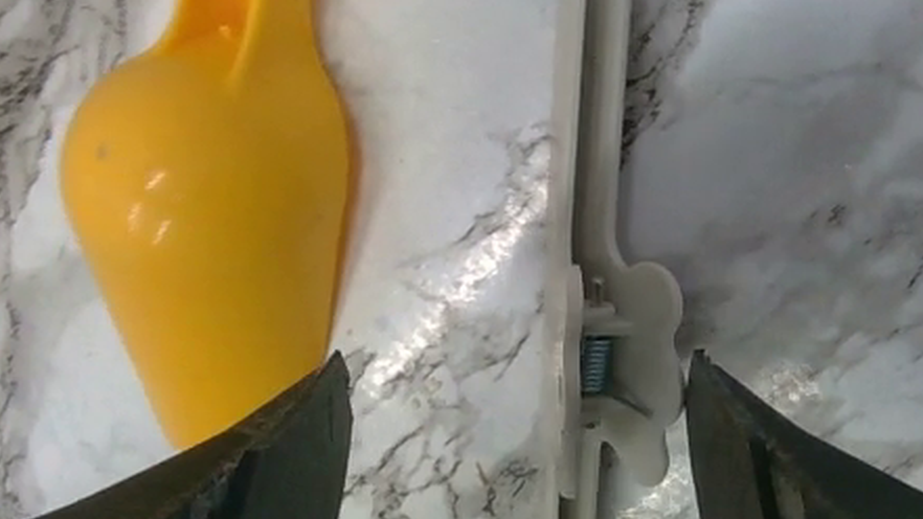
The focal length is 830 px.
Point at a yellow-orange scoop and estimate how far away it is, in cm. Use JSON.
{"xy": [208, 147], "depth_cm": 16.2}
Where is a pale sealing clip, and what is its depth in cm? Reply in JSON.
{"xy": [614, 310], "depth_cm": 17.5}
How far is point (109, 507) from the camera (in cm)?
8.7
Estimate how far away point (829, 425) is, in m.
0.177
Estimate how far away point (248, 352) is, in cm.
19.3
